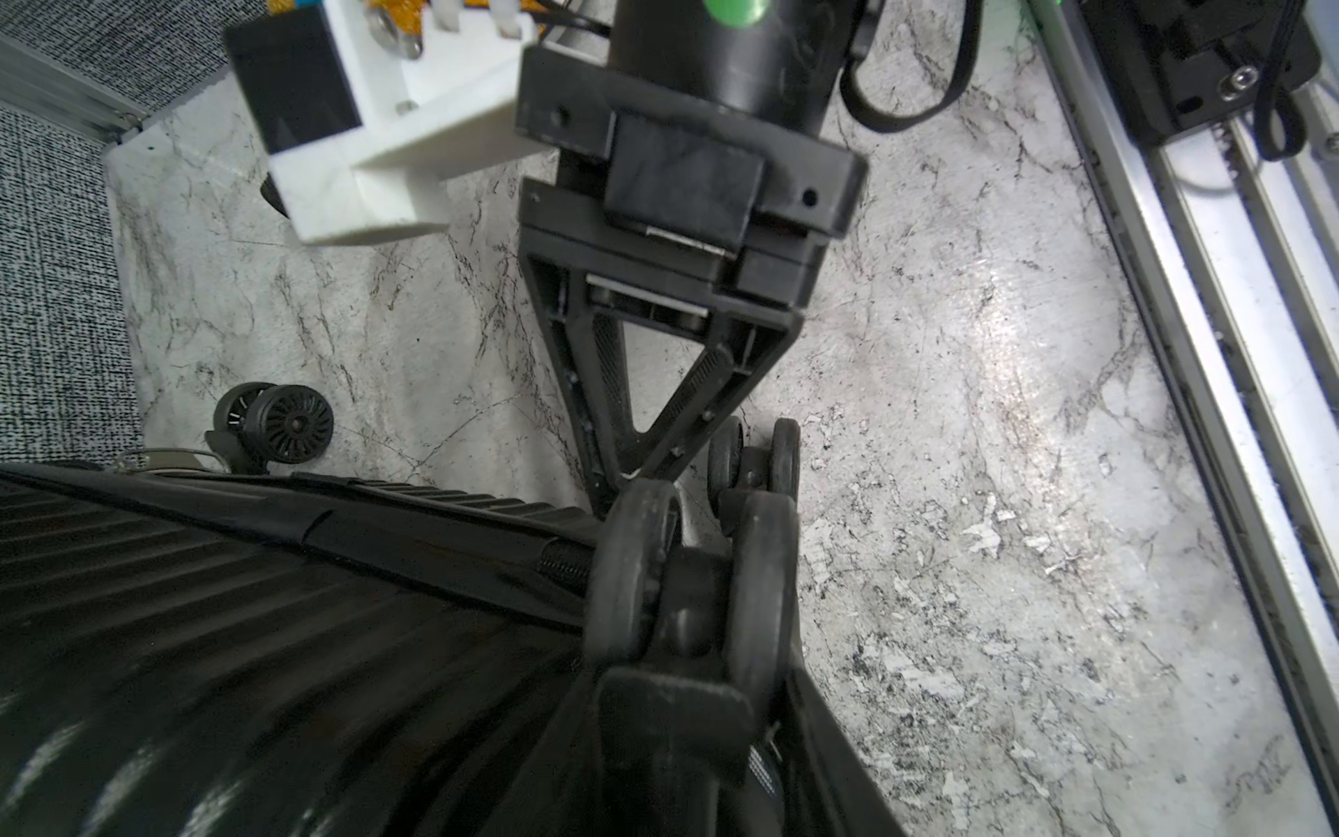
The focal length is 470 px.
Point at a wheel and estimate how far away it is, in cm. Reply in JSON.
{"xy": [644, 527], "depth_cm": 9.4}
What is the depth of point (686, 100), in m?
0.090
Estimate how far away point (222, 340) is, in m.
0.347
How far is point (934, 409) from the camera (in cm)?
24.5
